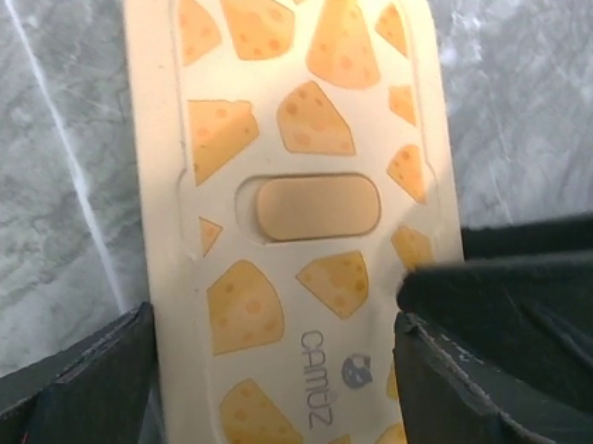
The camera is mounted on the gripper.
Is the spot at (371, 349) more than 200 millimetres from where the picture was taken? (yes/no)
no
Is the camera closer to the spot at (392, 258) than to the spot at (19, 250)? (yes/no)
no
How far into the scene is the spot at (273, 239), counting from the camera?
159 millimetres
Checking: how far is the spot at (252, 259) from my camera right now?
156 millimetres
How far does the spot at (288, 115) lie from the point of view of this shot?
166 millimetres
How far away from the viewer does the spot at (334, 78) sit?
174 millimetres
